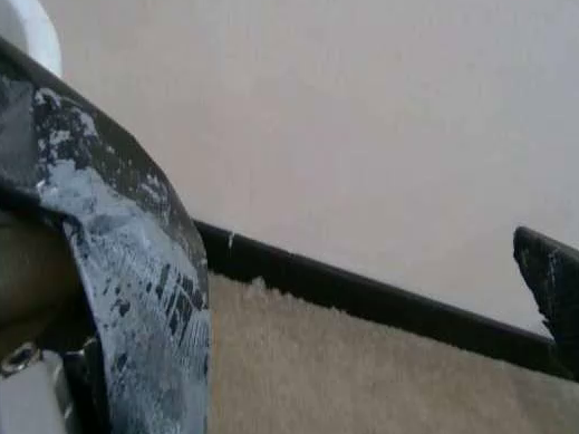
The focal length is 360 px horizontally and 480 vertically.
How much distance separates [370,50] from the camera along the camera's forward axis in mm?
373

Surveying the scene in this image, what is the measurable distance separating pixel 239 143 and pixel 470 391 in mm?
407

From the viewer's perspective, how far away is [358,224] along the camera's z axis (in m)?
0.464

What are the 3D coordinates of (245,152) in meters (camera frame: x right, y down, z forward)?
(-0.050, -0.056, 0.426)

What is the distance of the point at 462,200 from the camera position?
44.6 cm

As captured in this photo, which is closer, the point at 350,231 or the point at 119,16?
the point at 119,16

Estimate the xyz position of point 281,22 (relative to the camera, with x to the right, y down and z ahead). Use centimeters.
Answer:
(-0.7, -14.6, 36.6)

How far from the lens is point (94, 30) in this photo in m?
0.376

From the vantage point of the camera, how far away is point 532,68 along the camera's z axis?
375 mm

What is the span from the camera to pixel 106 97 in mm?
405

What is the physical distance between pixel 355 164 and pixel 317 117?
0.064 m

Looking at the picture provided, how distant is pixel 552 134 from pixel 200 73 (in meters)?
0.406

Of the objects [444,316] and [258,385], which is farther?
[444,316]

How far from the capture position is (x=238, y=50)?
1.244ft

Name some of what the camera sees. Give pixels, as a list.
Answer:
- bag [125, 268]

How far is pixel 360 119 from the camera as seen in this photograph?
405 millimetres

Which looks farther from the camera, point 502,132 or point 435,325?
point 435,325

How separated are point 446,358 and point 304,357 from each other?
0.227 meters
